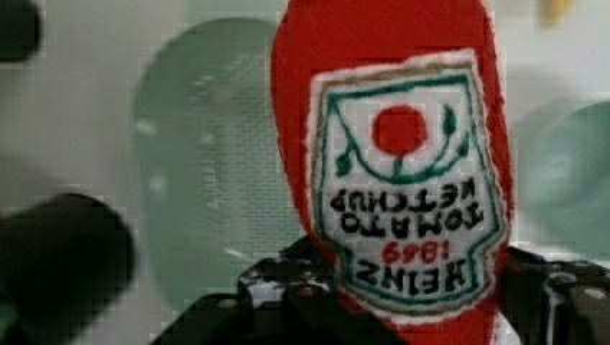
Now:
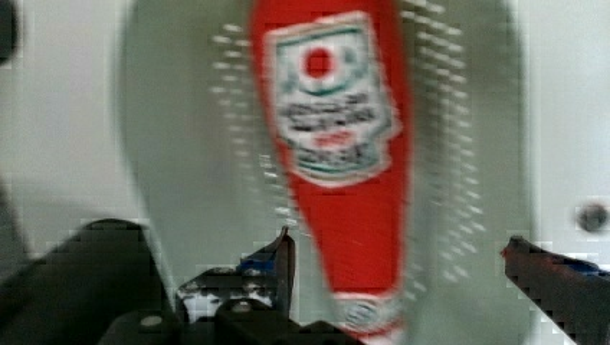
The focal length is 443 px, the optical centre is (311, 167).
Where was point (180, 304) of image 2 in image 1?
on the gripper
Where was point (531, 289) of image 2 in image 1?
on the gripper
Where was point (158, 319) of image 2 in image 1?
on the gripper
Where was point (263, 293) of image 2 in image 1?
on the gripper
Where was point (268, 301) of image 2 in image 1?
on the gripper
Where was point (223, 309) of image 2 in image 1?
on the gripper
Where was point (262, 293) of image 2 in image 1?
on the gripper
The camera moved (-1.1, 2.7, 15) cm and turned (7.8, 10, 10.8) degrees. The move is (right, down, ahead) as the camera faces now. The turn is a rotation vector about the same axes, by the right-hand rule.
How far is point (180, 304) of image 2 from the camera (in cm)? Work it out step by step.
Same point in image 1: it moves with the camera, so can't triangulate
Depth by eye ≈ 11.0 cm
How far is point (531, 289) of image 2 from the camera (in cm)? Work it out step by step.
Same point in image 1: it moves with the camera, so can't triangulate
Depth by eye ≈ 15.2 cm
